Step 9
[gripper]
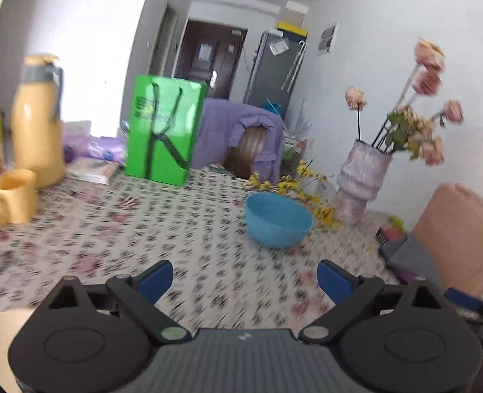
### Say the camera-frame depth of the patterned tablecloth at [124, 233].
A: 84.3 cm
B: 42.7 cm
B

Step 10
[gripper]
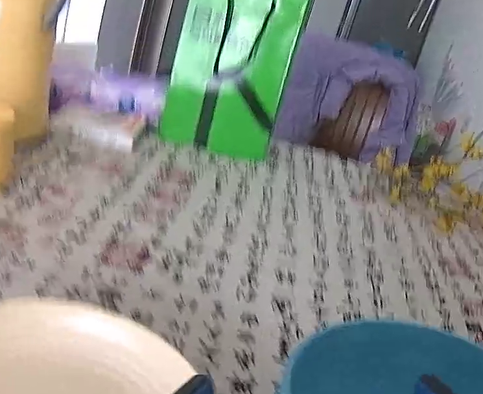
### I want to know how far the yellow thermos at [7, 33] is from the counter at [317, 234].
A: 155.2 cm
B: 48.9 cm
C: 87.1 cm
B

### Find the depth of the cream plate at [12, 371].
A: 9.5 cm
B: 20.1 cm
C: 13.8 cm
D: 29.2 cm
D

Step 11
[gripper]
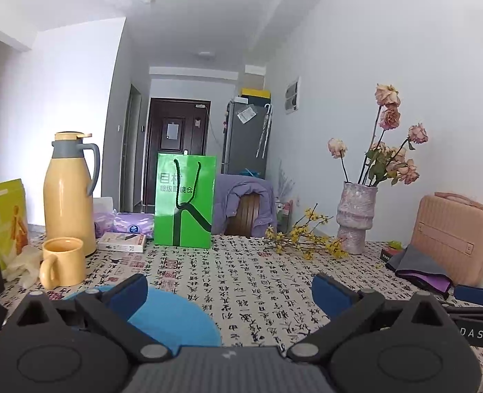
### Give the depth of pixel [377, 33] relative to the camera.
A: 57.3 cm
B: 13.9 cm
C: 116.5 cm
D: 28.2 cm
C

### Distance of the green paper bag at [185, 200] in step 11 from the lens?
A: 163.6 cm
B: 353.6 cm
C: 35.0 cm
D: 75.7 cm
D

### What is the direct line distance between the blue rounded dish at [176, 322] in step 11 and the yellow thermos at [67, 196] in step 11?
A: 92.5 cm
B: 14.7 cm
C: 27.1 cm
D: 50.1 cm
D

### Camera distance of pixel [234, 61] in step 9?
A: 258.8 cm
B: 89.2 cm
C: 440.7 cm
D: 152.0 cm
C

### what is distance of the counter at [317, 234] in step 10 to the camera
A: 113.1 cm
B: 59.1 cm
B

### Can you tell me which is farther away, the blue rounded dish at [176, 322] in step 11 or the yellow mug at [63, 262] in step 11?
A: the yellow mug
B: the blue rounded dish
A

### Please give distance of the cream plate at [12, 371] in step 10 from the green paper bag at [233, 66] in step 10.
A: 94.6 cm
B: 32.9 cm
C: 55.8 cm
C

